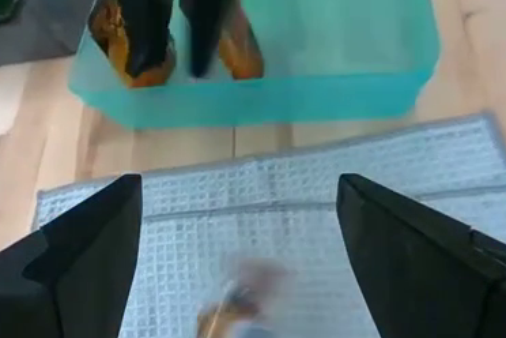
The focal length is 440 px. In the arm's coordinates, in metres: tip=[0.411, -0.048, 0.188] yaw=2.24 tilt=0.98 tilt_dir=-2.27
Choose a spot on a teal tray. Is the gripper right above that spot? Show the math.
Teal tray: pixel (359, 89)
Spot straight below the gripper: (311, 319)
Gap right in the picture ≈ 0.052 m
Gap up in the picture ≈ 0.124 m
Picture right, in the arm's axes = (cos(yaw), sin(yaw)) = (cos(2.24), sin(2.24)) = (-0.620, 0.784)
Picture up, in the arm's axes = (-sin(yaw), cos(yaw)) = (-0.784, -0.620)
Move = gap right × picture right + gap up × picture up = 0.052 × (-0.620, 0.784) + 0.124 × (-0.784, -0.620) = (-0.129, -0.036) m
Target = tip + move = (0.411, -0.048) + (-0.129, -0.036) = (0.282, -0.084) m
Length of the move = √((-0.129)² + (-0.036)²) = 0.134 m
Lined up (within 0.02 m)? 0.134 ≥ 0.02, so no
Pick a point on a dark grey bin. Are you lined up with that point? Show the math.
Dark grey bin: pixel (56, 15)
Spot straight below the gripper: (311, 319)
Gap right in the picture ≈ -0.189 m
Gap up in the picture ≈ 0.258 m
Picture right, in the arm's axes = (cos(yaw), sin(yaw)) = (cos(2.24), sin(2.24)) = (-0.620, 0.784)
Picture up, in the arm's axes = (-sin(yaw), cos(yaw)) = (-0.784, -0.620)
Move = gap right × picture right + gap up × picture up = -0.189 × (-0.620, 0.784) + 0.258 × (-0.784, -0.620) = (-0.085, -0.308) m
Target = tip + move = (0.411, -0.048) + (-0.085, -0.308) = (0.326, -0.356) m
Length of the move = √((-0.085)² + (-0.308)²) = 0.320 m
Lined up (within 0.02 m)? 0.320 ≥ 0.02, so no
